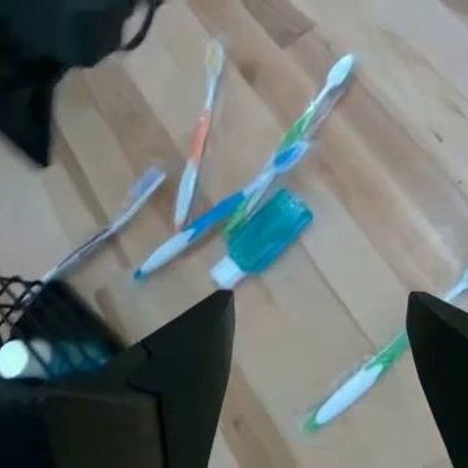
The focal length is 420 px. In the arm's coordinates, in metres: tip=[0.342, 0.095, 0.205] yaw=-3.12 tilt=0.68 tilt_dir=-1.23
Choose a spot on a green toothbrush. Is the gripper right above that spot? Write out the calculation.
Green toothbrush: at (398, 350)
Going straight down, the gripper lands at: (368, 339)
Gap right in the picture: about 0.021 m
Gap up in the picture: about -0.008 m
Picture right, in the arm's axes = (cos(yaw), sin(yaw)) = (cos(-3.12), sin(-3.12)) = (-1.000, -0.022)
Picture up, in the arm's axes = (-sin(yaw), cos(yaw)) = (0.022, -1.000)
Move = gap right * picture right + gap up * picture up = 0.021 * (-1.000, -0.022) + (-0.008) * (0.022, -1.000) = (-0.021, 0.008) m
New position = tip + move = (0.342, 0.095) + (-0.021, 0.008) = (0.321, 0.103) m
Distance to move = sqrt((-0.021)^2 + 0.008^2) = 0.022 m
Lined up (within 0.02 m)? 0.022 >= 0.02, so no
